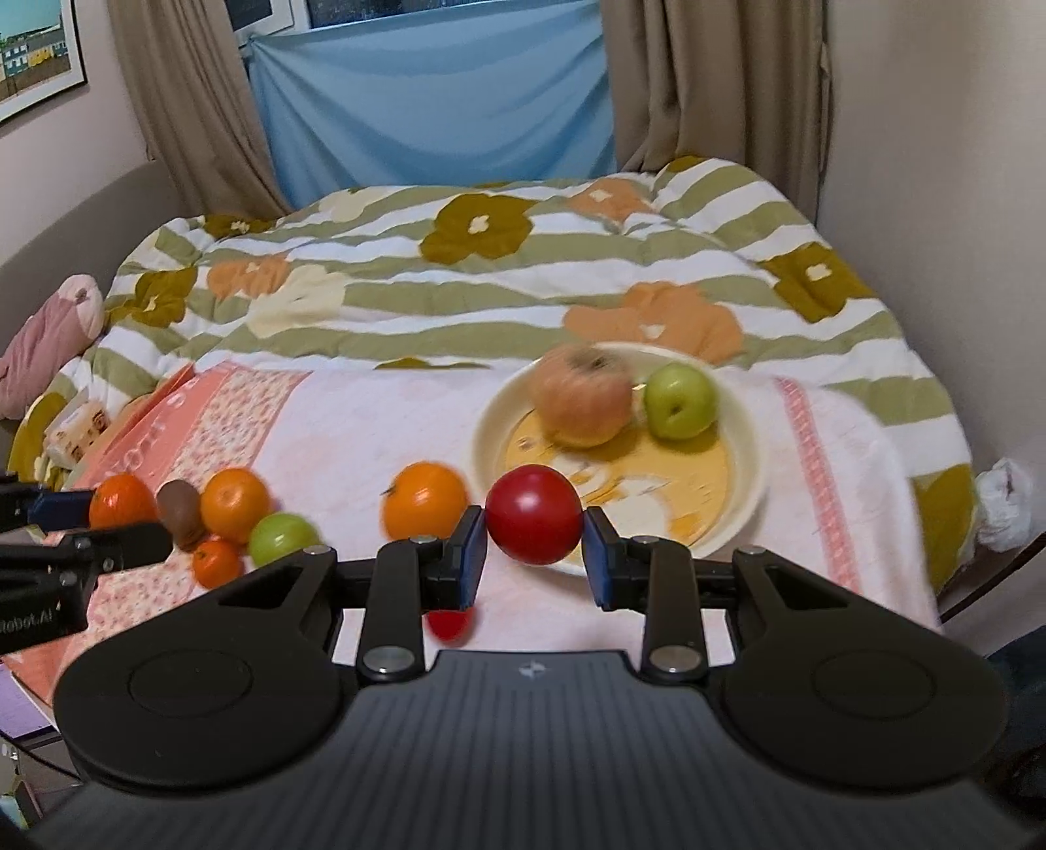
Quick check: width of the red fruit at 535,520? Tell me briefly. Around 1.1 inches, I'd say.
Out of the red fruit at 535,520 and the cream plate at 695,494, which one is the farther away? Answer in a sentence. The cream plate is more distant.
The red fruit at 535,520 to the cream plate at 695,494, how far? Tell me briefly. About 8.2 inches, straight-line.
